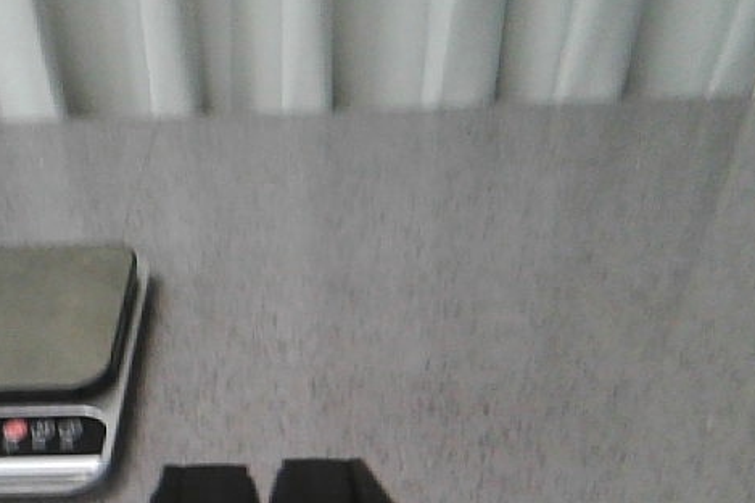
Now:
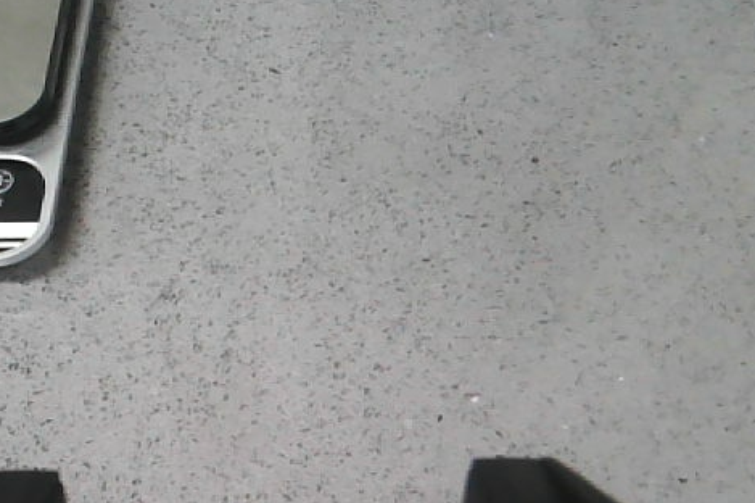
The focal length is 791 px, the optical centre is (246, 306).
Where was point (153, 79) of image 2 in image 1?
[188, 355]
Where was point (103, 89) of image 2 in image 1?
[150, 362]
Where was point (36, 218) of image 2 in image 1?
[99, 457]
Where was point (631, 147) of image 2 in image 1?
[561, 398]
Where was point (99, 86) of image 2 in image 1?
[146, 360]
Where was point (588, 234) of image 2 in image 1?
[532, 463]
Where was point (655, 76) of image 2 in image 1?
[575, 346]
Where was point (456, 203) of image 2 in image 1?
[426, 441]
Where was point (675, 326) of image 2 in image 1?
out of view
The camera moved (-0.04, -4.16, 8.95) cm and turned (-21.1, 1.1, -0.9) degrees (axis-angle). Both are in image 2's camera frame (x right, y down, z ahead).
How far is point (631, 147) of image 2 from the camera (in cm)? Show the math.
Match in image 1: (561, 398)
Lens distortion: small
Corrected for the turn = (561, 398) rotated by (21.1, -1.1, 0.9) degrees = (552, 107)
Disparity in x = 552 − 631 = -79 px
Pixels from centre = 552 − 246 = 306 px
Depth = (focal length × move right − pixels from centre × move ahead) / disparity = (791 × (-0.04) − 306 × 8.95) / (-79) = (-31.64 − 2738.7) / (-79) = -2770.34 / (-79) = 35.1 cm
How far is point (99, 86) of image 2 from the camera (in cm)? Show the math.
Match in image 1: (146, 360)
Lens distortion: small
Corrected for the turn = (146, 360) rotated by (21.1, -1.1, 0.9) degrees = (127, 59)
Disparity in x = 127 − 99 = 28 px
Pixels from centre = 127 − 246 = -119 px
Depth = (focal length × move right − pixels from centre × move ahead) / disparity = (791 × (-0.04) − (-119) × 8.95) / 28 = (-31.64 − (-1065.05)) / 28 = 1033.41 / 28 = 36.9 cm
